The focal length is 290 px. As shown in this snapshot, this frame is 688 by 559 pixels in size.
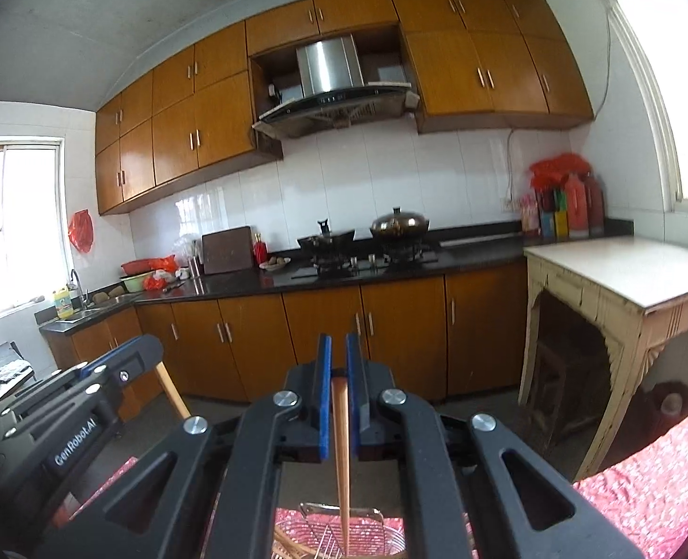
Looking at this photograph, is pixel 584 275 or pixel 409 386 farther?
pixel 409 386

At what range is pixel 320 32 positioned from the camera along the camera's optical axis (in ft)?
3.87

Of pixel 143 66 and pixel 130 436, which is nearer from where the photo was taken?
pixel 130 436

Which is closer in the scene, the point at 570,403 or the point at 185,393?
the point at 570,403

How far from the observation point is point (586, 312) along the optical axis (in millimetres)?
622

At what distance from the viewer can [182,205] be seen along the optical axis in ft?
6.47

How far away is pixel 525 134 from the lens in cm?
145.2

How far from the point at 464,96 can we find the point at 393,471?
5.808ft

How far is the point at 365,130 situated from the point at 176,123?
1229 mm

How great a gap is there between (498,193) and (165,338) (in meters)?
2.30

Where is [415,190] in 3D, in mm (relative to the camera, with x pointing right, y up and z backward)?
(439, 543, -1675)

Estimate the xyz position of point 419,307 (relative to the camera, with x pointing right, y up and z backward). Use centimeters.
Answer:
(33.4, -12.6, -126.2)

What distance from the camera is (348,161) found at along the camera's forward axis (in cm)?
169.8

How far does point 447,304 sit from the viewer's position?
4.061 ft

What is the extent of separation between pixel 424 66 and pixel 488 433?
5.281ft

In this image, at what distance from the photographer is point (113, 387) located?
9.3 centimetres

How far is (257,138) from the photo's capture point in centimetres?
141.3
